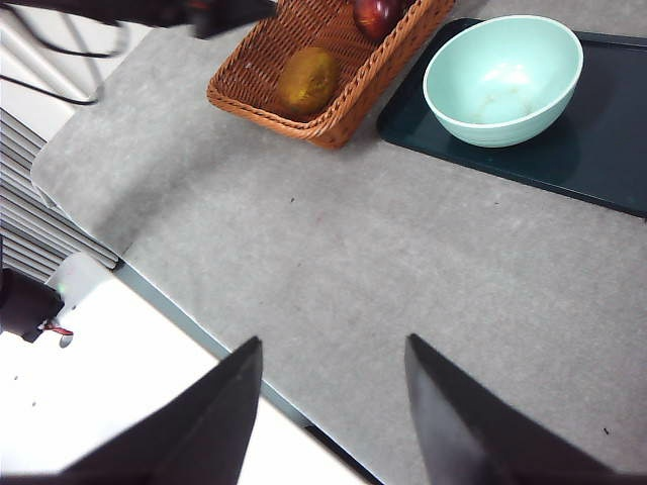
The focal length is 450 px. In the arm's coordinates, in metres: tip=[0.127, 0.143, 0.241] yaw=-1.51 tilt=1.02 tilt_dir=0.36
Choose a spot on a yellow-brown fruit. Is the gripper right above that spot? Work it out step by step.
Yellow-brown fruit: at (308, 78)
Going straight down, the gripper lands at: (478, 462)
Error right in the picture ≈ -0.098 m
Error up in the picture ≈ 0.348 m
Picture right, in the arm's axes = (cos(yaw), sin(yaw)) = (cos(-1.51), sin(-1.51)) = (0.061, -0.998)
Picture up, in the arm's axes = (-sin(yaw), cos(yaw)) = (0.998, 0.061)
Move = error right · picture right + error up · picture up = -0.098 · (0.061, -0.998) + 0.348 · (0.998, 0.061) = (0.341, 0.119) m
Goal = tip + move = (0.127, 0.143) + (0.341, 0.119) = (0.468, 0.262) m
Length of the move = √(0.341² + 0.119²) = 0.361 m
Lined up (within 0.02 m)? 0.361 ≥ 0.02, so no
